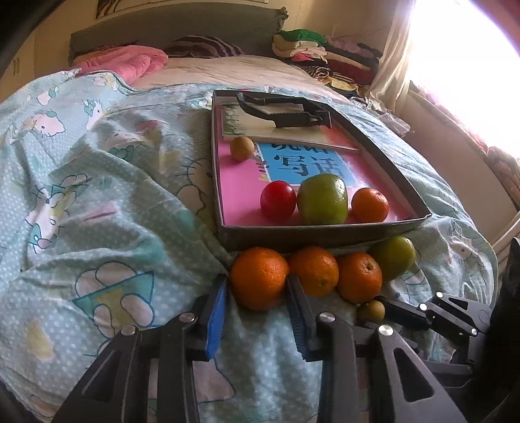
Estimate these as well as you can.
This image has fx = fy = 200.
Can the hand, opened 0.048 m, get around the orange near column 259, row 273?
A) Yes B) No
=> A
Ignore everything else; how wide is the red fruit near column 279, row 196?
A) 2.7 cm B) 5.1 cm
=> A
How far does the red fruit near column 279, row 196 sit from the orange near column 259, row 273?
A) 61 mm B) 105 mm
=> A
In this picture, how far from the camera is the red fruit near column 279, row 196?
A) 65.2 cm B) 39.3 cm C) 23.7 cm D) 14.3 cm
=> D
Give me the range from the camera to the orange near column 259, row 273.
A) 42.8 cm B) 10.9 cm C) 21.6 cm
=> B
